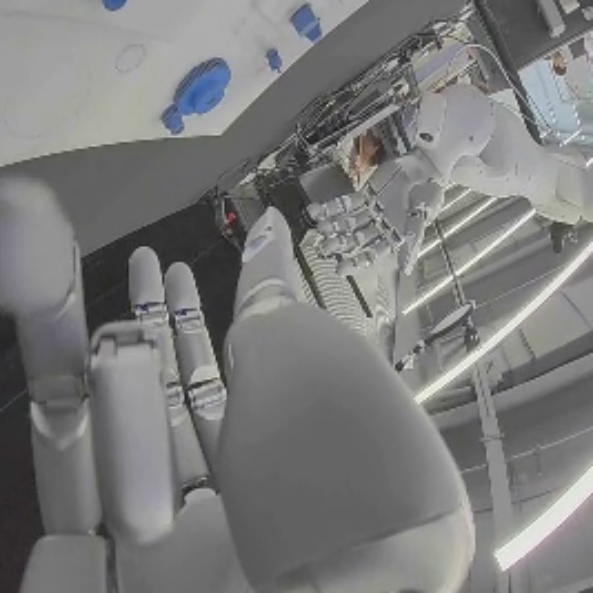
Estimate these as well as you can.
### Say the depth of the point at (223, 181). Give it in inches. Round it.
About 32 in

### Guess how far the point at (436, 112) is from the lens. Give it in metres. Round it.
About 0.36 m

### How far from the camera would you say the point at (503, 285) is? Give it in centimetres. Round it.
About 414 cm

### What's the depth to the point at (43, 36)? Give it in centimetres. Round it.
About 10 cm

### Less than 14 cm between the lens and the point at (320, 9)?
No

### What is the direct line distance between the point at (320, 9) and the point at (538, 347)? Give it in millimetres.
About 4452 mm

